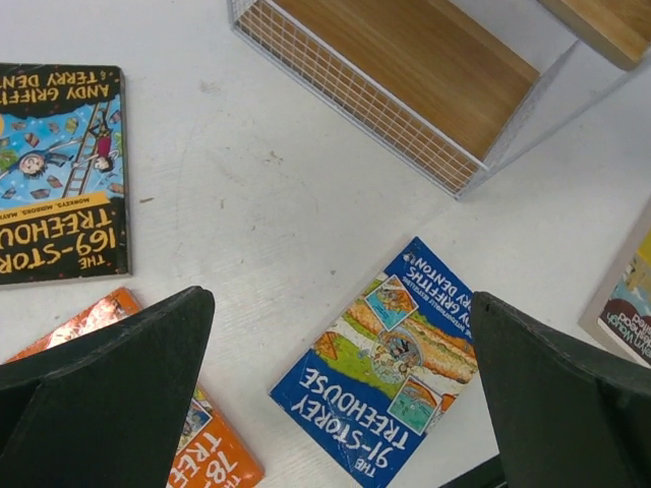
Prompt: If a hand at the photo's centre reaches for the orange book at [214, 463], does it go right or left?
Response: left

Prompt: Is the cartoon treehouse cover at [37, 173] closer to the image's left edge than to its right edge?
Response: yes

